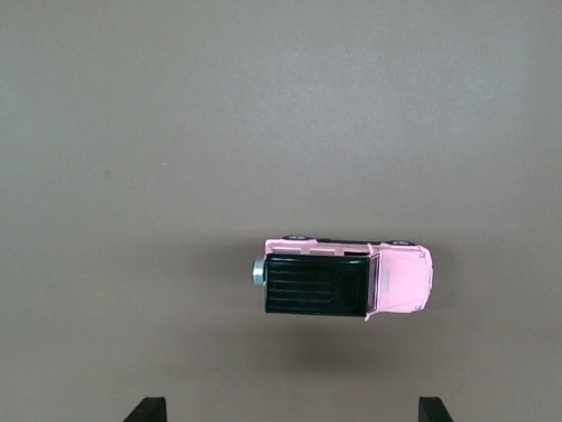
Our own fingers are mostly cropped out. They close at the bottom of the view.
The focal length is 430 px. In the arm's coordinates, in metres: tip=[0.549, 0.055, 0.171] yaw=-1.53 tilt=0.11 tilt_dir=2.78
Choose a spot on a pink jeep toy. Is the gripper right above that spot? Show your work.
Pink jeep toy: pixel (309, 276)
Spot straight below the gripper: (314, 295)
Offset right in the image ≈ -0.003 m
Offset up in the image ≈ 0.014 m
Image right, in the arm's axes = (cos(yaw), sin(yaw)) = (cos(-1.53), sin(-1.53)) = (0.041, -0.999)
Image up, in the arm's axes = (-sin(yaw), cos(yaw)) = (0.999, 0.041)
Move = offset right · image right + offset up · image up = -0.003 · (0.041, -0.999) + 0.014 · (0.999, 0.041) = (0.014, 0.004) m
New position = tip + move = (0.549, 0.055) + (0.014, 0.004) = (0.563, 0.059) m
Length of the move = √(0.014² + 0.004²) = 0.015 m
Lined up (within 0.02 m)? 0.015 < 0.02, so yes
